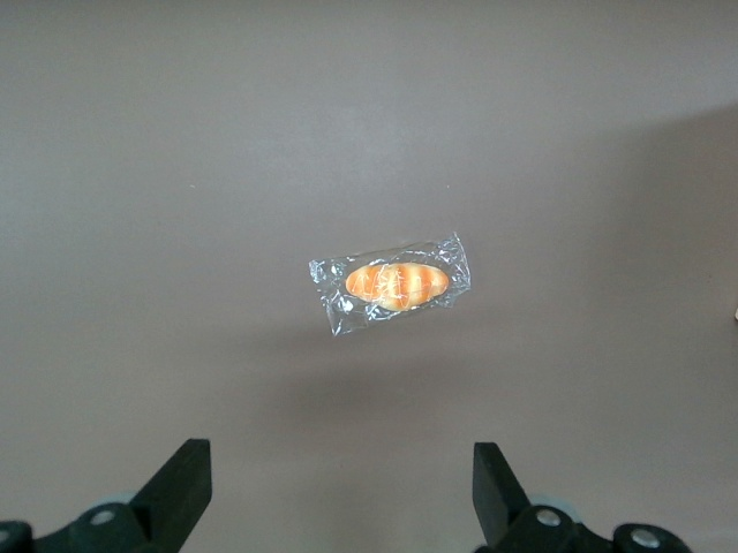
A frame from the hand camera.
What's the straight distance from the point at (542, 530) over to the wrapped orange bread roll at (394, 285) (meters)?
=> 0.494 meters
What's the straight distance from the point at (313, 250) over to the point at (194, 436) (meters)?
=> 0.314 meters
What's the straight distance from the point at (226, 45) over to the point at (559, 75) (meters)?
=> 0.430 meters
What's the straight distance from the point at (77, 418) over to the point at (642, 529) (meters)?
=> 0.719 meters
